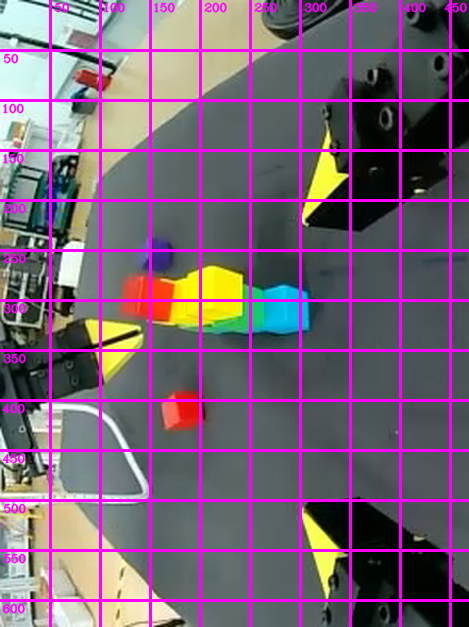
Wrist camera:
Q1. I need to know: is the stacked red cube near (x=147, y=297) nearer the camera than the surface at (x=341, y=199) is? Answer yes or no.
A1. No.

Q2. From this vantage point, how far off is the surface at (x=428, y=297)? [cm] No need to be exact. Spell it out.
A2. Twenty-two centimetres.

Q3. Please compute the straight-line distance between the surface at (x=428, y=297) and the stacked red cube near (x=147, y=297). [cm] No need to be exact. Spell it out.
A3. Twenty centimetres.

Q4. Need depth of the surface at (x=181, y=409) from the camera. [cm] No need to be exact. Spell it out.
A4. Thirty-six centimetres.

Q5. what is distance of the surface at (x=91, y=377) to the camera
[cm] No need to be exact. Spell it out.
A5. Twenty-three centimetres.

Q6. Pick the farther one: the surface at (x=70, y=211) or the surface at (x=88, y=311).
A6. The surface at (x=70, y=211).

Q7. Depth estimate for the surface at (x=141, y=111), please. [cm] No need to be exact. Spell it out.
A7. Two hundred sixty-eight centimetres.

